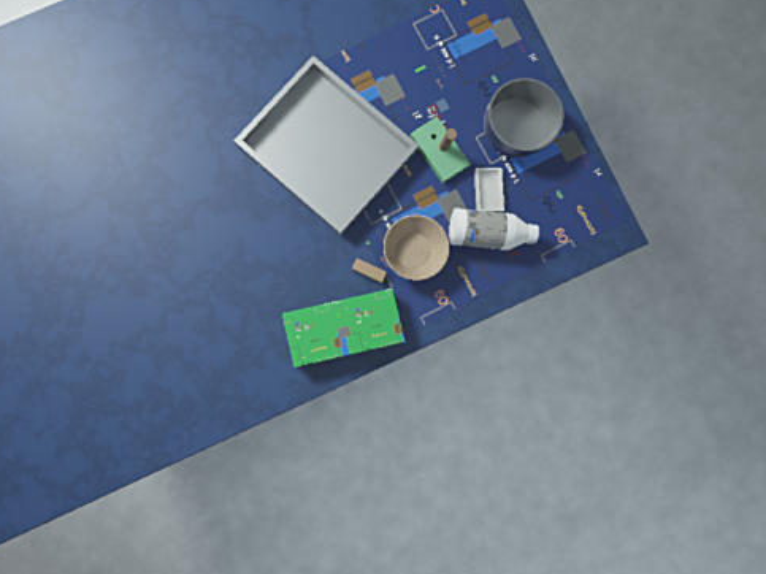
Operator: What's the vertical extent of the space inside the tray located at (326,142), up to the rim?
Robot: ~0.023 metres
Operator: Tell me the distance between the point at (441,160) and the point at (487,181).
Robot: ~0.086 metres
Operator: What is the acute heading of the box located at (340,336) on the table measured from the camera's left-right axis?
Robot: ~13°
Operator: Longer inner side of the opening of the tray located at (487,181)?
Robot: ~0.066 metres
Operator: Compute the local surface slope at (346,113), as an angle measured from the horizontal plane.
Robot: ~0°
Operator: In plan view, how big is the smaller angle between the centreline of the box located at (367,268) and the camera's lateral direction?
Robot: ~25°
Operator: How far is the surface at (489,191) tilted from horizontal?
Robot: ~1°
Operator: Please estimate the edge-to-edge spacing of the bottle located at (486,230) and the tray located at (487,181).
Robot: ~0.009 metres
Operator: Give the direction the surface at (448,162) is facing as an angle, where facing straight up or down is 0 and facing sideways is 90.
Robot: ~0°
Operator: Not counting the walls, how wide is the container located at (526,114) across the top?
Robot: ~0.113 metres
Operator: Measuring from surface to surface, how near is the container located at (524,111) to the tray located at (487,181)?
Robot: ~0.022 metres
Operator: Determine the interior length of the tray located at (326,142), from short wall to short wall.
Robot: ~0.213 metres
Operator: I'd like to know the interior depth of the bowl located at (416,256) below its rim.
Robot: ~0.032 metres
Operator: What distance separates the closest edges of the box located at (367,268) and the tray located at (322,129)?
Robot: ~0.047 metres
